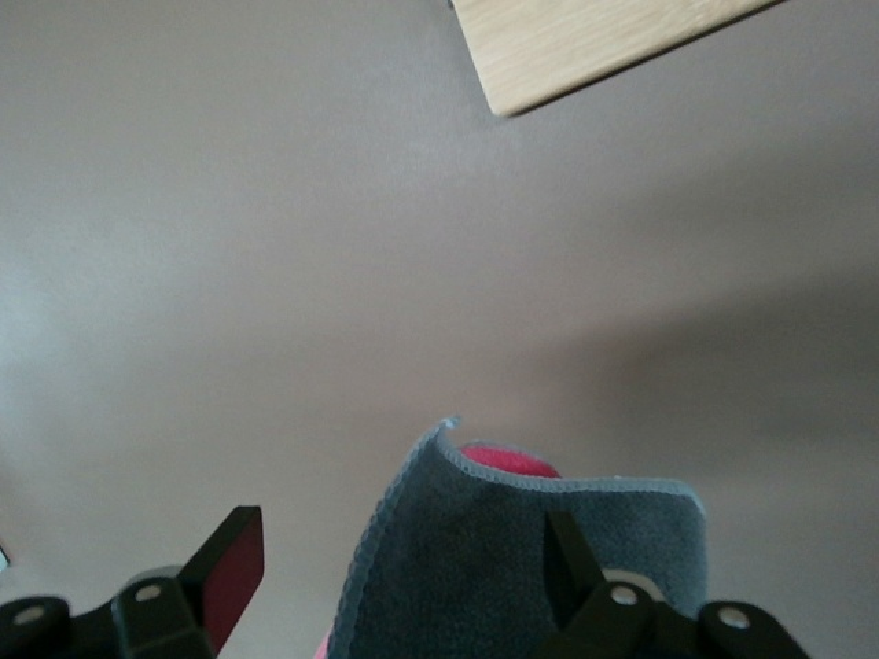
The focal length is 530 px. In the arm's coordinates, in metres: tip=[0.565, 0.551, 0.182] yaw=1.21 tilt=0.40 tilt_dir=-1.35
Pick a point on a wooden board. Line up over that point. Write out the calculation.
Wooden board: pixel (591, 41)
Going straight down, the gripper lands at: (407, 525)
Gap right in the picture ≈ 0.031 m
Gap up in the picture ≈ 0.157 m
Picture right, in the arm's axes = (cos(yaw), sin(yaw)) = (cos(1.21), sin(1.21)) = (0.353, 0.936)
Picture up, in the arm's axes = (-sin(yaw), cos(yaw)) = (-0.936, 0.353)
Move = gap right × picture right + gap up × picture up = 0.031 × (0.353, 0.936) + 0.157 × (-0.936, 0.353) = (-0.136, 0.084) m
Target = tip + move = (0.565, 0.551) + (-0.136, 0.084) = (0.429, 0.635) m
Length of the move = √((-0.136)² + 0.084²) = 0.160 m
Lined up before the move (within 0.02 m)? 0.160 ≥ 0.02, so no
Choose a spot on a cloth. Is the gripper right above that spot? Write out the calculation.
Cloth: pixel (508, 563)
Going straight down, the gripper lands at: (407, 525)
Gap right in the picture ≈ 0.032 m
Gap up in the picture ≈ -0.008 m
Picture right, in the arm's axes = (cos(yaw), sin(yaw)) = (cos(1.21), sin(1.21)) = (0.353, 0.936)
Picture up, in the arm's axes = (-sin(yaw), cos(yaw)) = (-0.936, 0.353)
Move = gap right × picture right + gap up × picture up = 0.032 × (0.353, 0.936) + (-0.008) × (-0.936, 0.353) = (0.019, 0.027) m
Target = tip + move = (0.565, 0.551) + (0.019, 0.027) = (0.584, 0.578) m
Length of the move = √(0.019² + 0.027²) = 0.033 m
Lined up (within 0.02 m)? 0.033 ≥ 0.02, so no
